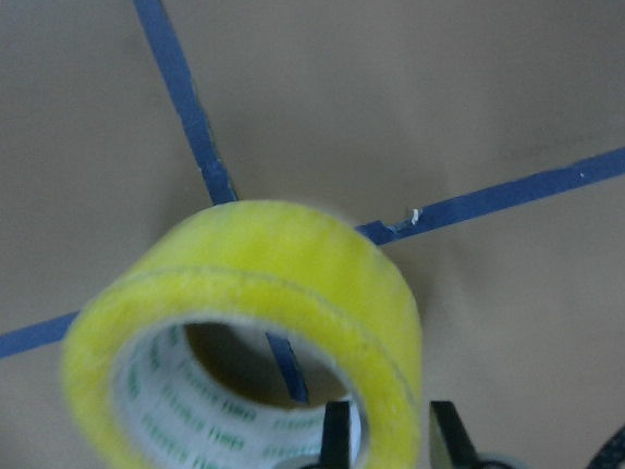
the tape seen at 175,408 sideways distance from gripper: Left by 74 mm.
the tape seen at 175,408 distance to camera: 179 mm.
